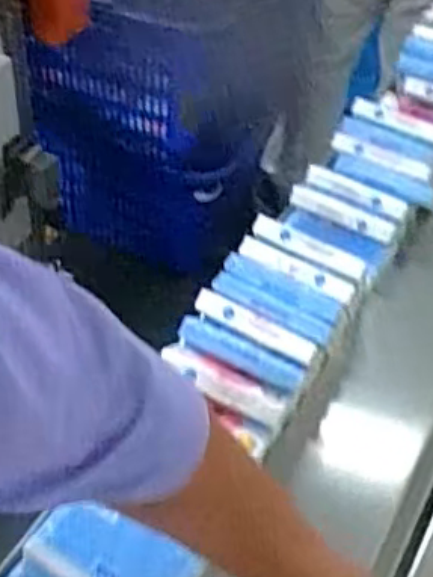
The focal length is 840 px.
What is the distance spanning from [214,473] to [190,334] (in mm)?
277

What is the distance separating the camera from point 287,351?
2.462 feet

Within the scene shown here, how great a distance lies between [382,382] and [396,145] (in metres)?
0.278

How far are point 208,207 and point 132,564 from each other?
4.039ft

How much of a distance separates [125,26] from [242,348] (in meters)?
0.879

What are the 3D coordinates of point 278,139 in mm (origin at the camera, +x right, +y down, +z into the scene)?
(157, -380, 2140)

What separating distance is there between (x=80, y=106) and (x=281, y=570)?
121.2cm

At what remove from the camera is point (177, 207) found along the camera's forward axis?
1.763 meters

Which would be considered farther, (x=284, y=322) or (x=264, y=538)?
(x=284, y=322)

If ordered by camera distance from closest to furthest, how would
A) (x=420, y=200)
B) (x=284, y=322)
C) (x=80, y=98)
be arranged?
1. (x=284, y=322)
2. (x=420, y=200)
3. (x=80, y=98)

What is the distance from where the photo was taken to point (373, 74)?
1915 mm

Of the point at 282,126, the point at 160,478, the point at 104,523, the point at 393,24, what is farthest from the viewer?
the point at 282,126

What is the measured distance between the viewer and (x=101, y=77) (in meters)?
1.530

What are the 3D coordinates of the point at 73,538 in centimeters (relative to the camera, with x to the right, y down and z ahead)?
(-10.7, 18.5, 62.4)

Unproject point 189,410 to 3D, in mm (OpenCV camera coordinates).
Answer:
(-15, 66, 457)

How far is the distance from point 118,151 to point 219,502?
1.230 meters

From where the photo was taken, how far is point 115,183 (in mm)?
1695

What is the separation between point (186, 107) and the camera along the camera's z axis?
5.228ft

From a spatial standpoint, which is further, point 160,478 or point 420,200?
point 420,200

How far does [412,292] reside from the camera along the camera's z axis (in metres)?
0.971

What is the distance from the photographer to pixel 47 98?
60.66 inches

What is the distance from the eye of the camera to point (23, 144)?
4.542ft

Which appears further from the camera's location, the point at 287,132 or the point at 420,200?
the point at 287,132
